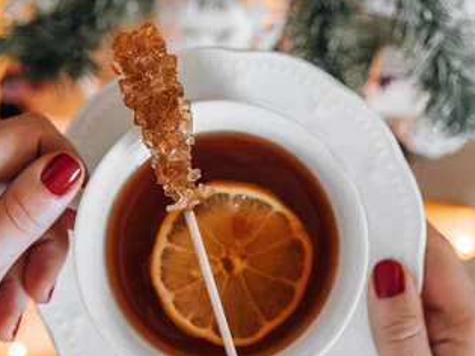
In reality, the dried lemon slice is 63 mm wide.
The real-world distance between the dried lemon slice at 237,264 and the white saucer at 383,242 is approximately 58 mm.
Between the rock candy stick at 181,186 and the dried lemon slice, the one that lies farther from the camera is the dried lemon slice.
